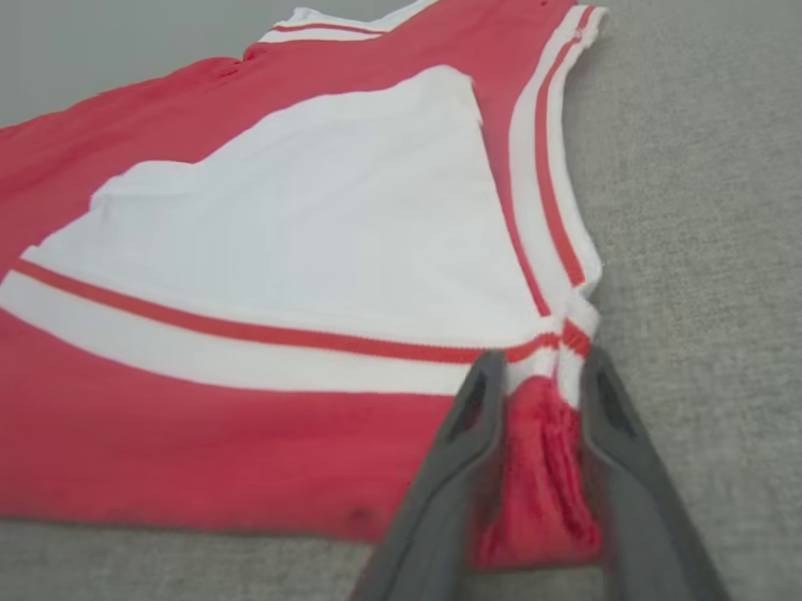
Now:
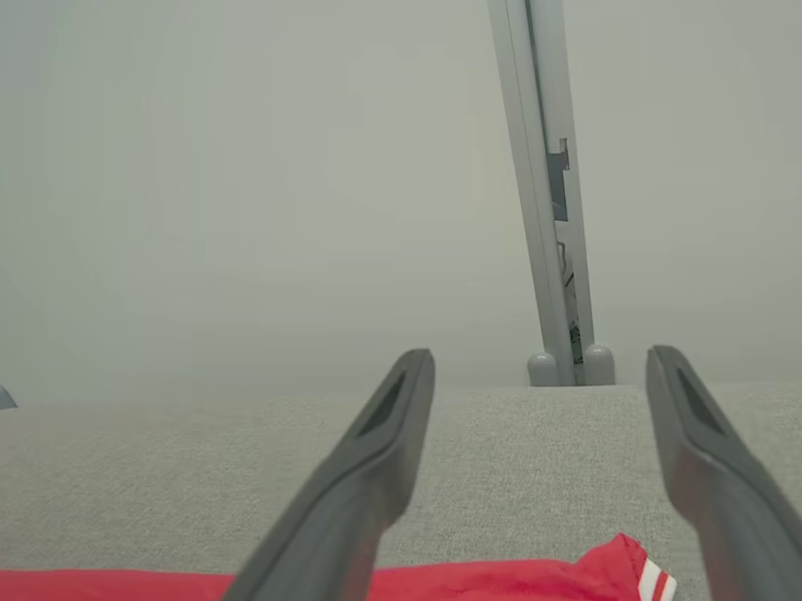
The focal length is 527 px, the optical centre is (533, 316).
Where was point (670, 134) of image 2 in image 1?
out of view
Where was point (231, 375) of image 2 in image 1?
hidden
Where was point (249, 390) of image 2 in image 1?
hidden
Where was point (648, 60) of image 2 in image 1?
out of view
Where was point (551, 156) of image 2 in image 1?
out of view
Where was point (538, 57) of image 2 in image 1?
out of view
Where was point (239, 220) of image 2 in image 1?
out of view
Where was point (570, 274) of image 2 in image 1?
out of view
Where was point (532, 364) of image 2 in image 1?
hidden
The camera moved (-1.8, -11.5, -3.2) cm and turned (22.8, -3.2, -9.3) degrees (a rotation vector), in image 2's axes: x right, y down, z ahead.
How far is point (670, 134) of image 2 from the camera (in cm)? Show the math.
In image 1: out of view, so can't triangulate
Estimated depth ≈ 55.0 cm
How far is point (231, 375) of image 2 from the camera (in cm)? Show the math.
In image 1: hidden, so can't triangulate
Estimated depth ≈ 76.9 cm
